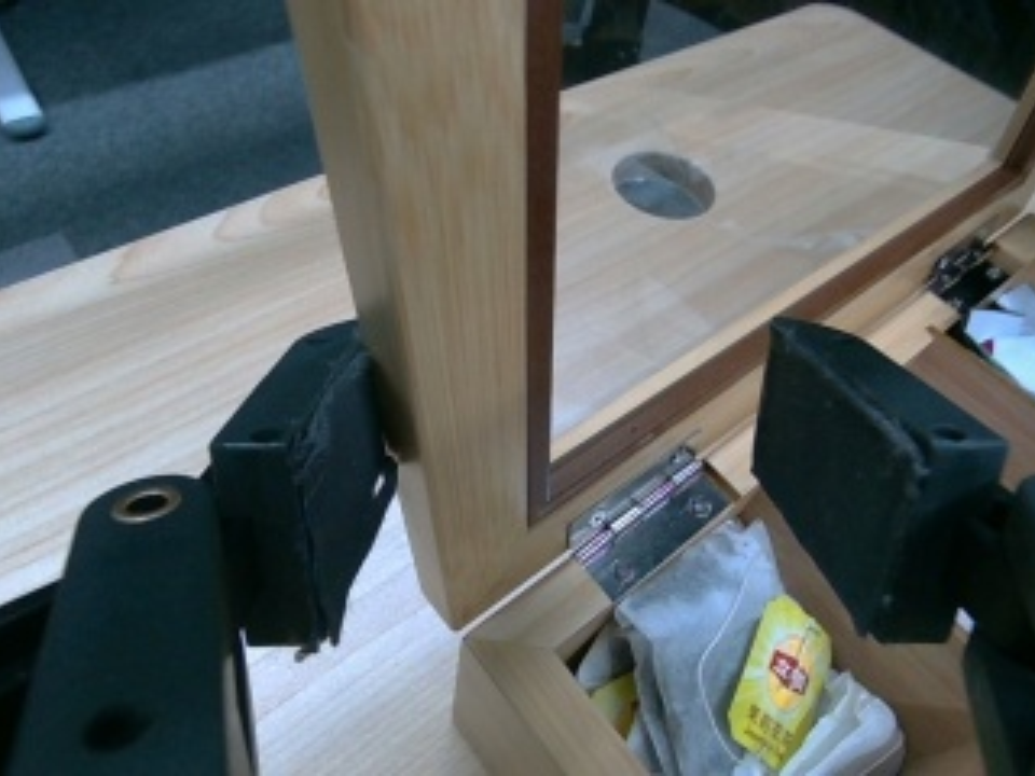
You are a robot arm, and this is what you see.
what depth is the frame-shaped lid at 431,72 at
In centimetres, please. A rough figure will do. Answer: 6 cm.
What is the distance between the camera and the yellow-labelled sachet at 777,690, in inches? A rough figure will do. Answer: 6 in.
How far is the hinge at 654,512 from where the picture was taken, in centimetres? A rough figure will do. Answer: 15 cm.
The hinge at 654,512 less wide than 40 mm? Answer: Yes.
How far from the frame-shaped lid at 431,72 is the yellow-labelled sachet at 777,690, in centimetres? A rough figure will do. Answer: 14 cm.
